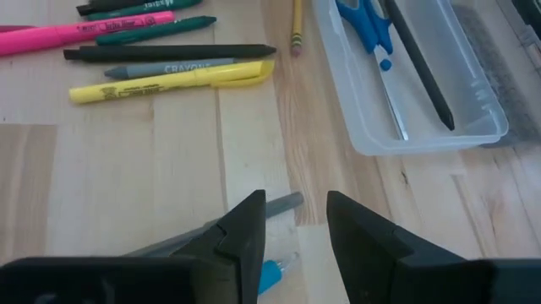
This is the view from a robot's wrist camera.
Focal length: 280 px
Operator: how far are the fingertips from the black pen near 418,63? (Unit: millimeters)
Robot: 220 mm
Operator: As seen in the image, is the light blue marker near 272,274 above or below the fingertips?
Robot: below
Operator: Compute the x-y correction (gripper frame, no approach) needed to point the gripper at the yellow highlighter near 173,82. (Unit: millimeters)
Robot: left by 77 mm, then up by 36 mm
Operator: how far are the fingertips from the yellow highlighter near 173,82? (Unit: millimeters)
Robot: 127 mm
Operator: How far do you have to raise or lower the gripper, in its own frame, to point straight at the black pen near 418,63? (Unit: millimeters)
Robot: up by 45 mm
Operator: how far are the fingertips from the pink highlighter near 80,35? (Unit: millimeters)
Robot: 180 mm
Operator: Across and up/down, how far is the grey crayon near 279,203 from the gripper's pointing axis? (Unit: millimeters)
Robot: left by 6 mm, then down by 38 mm
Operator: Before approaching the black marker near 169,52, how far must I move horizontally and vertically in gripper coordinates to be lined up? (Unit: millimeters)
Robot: left by 84 mm, then up by 55 mm
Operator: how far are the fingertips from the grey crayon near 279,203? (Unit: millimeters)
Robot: 72 mm
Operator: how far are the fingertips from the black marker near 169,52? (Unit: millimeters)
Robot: 151 mm
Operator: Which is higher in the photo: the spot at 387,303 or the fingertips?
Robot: the fingertips
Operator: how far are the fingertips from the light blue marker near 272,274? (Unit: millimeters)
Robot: 71 mm
